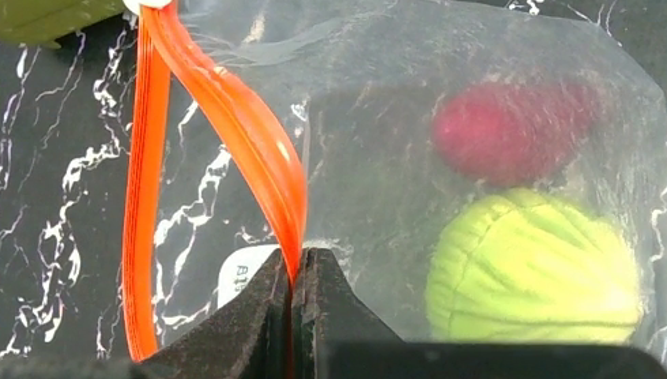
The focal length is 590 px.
> Tell me the distance between the point at <170, 205> and the point at <379, 359>. Give it in cm.
41.9 centimetres
> Tell me the distance between the point at <105, 241> and the point at <93, 96>. Give it in cm.
12.2 centimetres
> Tell me the distance between the point at <522, 356> and the point at <112, 209>. Give it in cm.
46.5 centimetres
